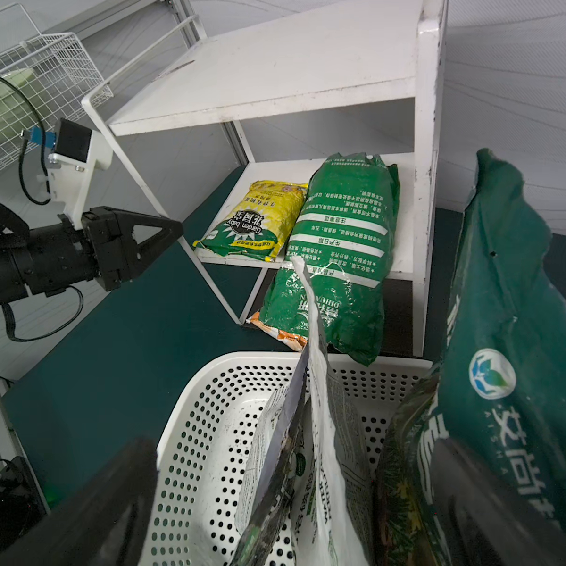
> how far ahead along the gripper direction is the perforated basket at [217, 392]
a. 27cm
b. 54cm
a
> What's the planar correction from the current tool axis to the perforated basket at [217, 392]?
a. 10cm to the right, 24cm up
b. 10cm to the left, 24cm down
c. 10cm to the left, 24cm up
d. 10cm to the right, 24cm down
b
